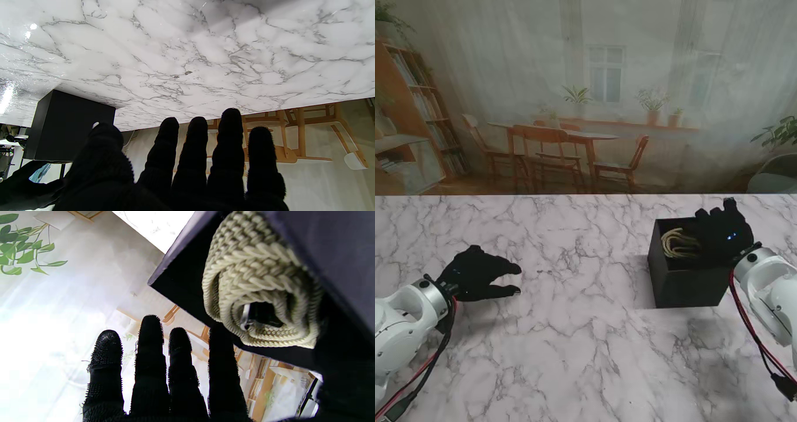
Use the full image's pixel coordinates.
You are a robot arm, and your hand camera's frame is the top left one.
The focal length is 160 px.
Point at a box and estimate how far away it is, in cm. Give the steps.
Pixel: (67, 125)
Edge pixels: (60, 162), (79, 97)
Size in the image = sqrt((79 - 60)**2 + (162 - 97)**2) = 68 px
Actual size ~ 14.7 cm
Distance = focal length * actual size / size in the image = 160 * 14.7 / 68 = 34.6 cm
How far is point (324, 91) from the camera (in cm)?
30.6
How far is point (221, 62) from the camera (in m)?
0.230
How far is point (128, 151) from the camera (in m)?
0.857
